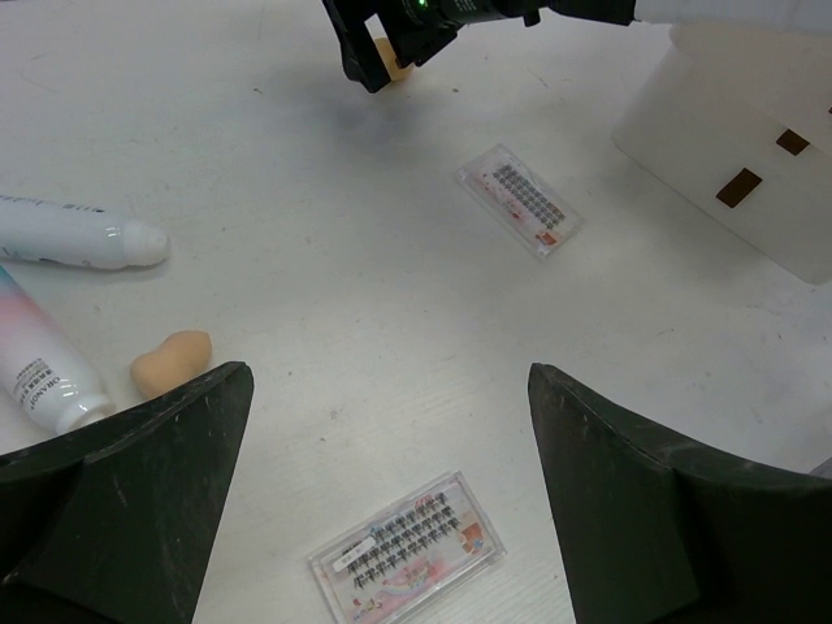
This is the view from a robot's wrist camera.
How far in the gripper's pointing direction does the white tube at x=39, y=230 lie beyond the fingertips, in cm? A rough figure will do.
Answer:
19
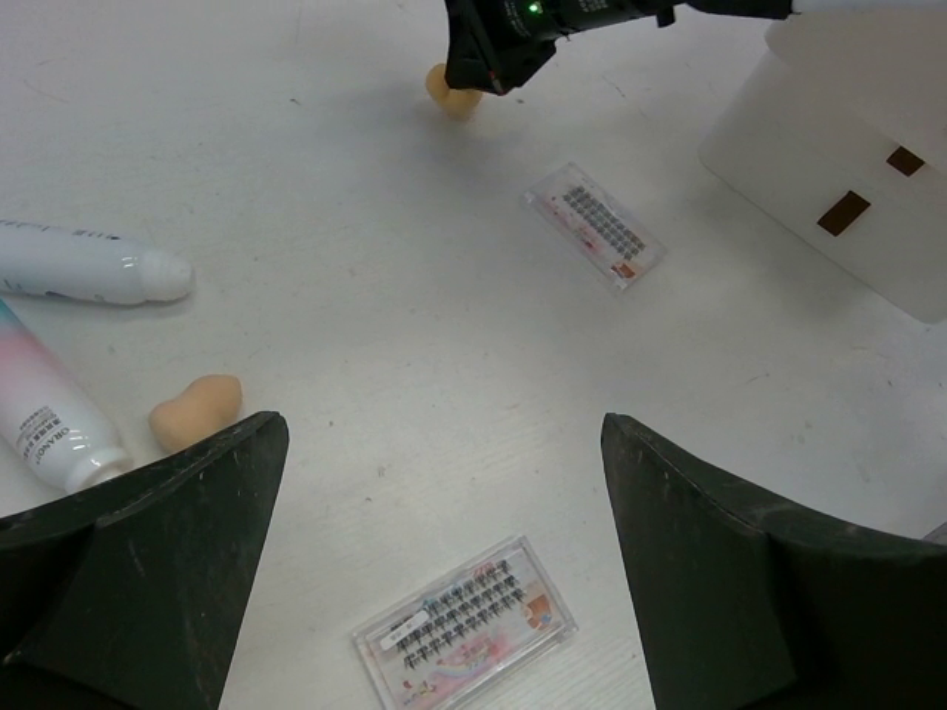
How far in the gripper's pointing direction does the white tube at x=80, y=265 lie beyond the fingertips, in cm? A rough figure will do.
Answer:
19
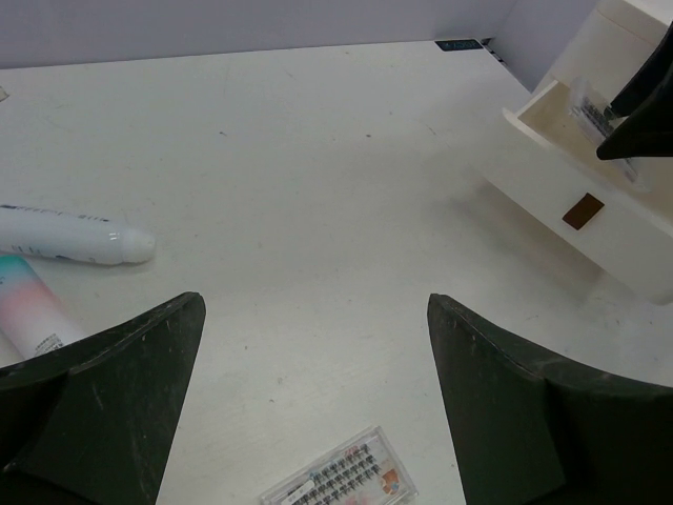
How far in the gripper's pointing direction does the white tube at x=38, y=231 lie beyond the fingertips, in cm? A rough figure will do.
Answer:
17
